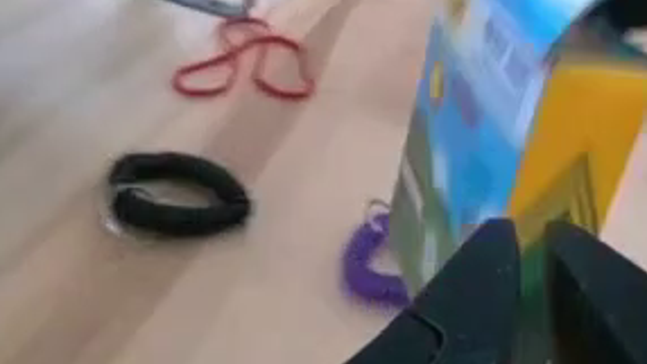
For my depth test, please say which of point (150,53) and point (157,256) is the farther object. point (150,53)
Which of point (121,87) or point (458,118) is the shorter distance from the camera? point (458,118)
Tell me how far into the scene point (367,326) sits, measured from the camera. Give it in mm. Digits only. 267
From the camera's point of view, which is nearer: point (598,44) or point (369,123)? point (598,44)
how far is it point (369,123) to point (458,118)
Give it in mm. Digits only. 198
